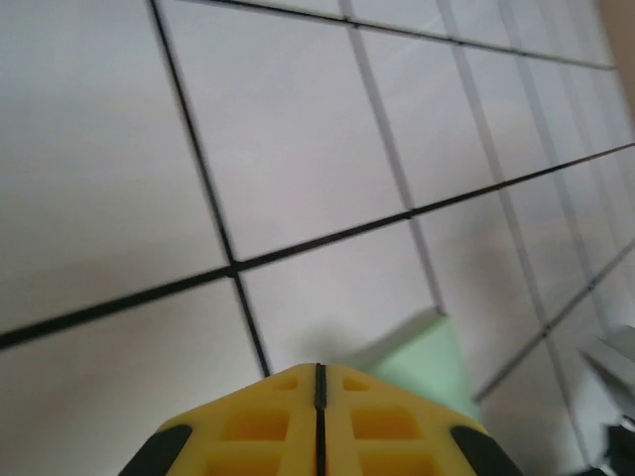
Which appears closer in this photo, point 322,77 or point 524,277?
point 322,77

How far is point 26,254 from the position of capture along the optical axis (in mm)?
98

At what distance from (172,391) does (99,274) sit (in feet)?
0.128

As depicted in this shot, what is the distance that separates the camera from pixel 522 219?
10.49 inches

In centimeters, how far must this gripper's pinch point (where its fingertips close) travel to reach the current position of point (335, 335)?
5.9

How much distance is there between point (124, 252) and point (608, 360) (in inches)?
7.49

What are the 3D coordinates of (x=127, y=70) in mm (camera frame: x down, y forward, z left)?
(-53, 123, 59)

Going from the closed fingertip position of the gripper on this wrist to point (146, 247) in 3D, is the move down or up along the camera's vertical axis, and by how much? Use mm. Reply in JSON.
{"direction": "up", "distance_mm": 32}

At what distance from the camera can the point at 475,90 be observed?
0.859 feet

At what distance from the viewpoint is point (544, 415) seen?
0.771 feet

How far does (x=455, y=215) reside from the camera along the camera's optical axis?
0.716 feet

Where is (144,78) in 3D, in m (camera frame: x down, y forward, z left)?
(-0.052, 0.125, 0.055)

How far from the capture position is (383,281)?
0.173 metres

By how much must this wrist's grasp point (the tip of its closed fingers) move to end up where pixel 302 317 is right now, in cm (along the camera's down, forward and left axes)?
(-0.6, 5.1, 0.6)

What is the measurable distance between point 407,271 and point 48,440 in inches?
5.70

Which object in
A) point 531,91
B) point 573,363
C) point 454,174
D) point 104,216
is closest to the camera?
point 104,216

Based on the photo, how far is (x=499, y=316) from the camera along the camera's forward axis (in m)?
0.226

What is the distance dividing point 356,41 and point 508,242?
153mm

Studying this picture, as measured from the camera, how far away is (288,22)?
0.169 m

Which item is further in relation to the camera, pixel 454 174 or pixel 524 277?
pixel 524 277

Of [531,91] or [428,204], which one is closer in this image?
[428,204]

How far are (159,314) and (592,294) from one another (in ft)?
1.118

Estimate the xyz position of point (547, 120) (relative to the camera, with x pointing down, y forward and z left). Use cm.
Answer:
(-10.2, 33.1, -19.7)

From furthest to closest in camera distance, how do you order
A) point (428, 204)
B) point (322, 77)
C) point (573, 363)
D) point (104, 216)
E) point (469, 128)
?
point (573, 363)
point (469, 128)
point (428, 204)
point (322, 77)
point (104, 216)

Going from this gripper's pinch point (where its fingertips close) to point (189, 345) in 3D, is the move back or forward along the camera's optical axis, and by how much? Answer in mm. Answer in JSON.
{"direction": "forward", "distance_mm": 24}

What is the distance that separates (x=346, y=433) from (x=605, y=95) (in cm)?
55.8

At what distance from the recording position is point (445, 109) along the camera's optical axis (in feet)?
0.766
